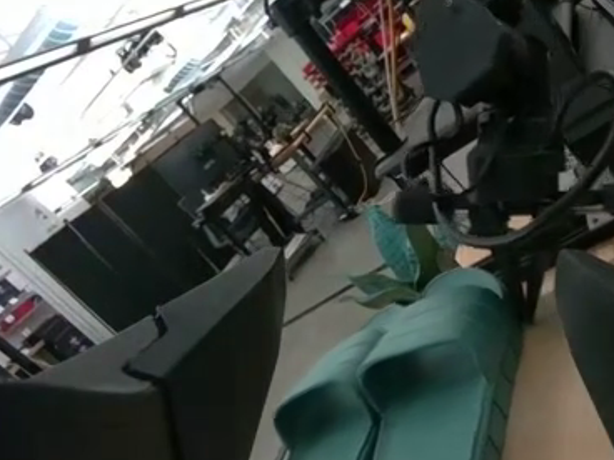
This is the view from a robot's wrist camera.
> Is 20 cm more than the distance from the fingertips to the teal slides at (x=409, y=370)? Yes or no?
No.
